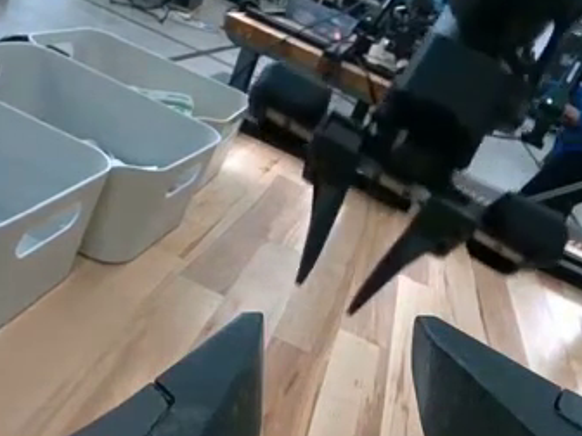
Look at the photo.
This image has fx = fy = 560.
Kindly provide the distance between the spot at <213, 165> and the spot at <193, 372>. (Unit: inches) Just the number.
20.5
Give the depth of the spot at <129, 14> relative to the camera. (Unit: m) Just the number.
3.843
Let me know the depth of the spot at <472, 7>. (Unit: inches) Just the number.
11.9
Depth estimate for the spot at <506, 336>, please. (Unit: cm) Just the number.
53.1
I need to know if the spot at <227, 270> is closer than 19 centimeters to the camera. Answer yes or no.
no
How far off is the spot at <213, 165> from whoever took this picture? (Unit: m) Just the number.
0.588
